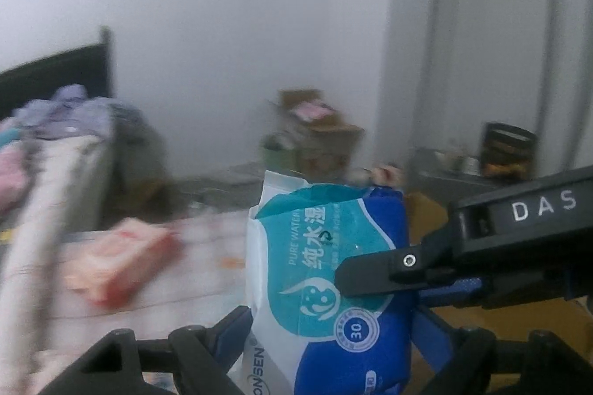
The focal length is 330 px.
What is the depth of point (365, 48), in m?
1.52
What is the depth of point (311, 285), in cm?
13.7
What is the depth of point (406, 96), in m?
1.61
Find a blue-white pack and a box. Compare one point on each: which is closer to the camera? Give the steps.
Blue-white pack: at (314, 344), depth ≈ 13.1 cm
Box: at (327, 143), depth ≈ 173.1 cm
Comparison: 13.1 < 173.1
Answer: blue-white pack
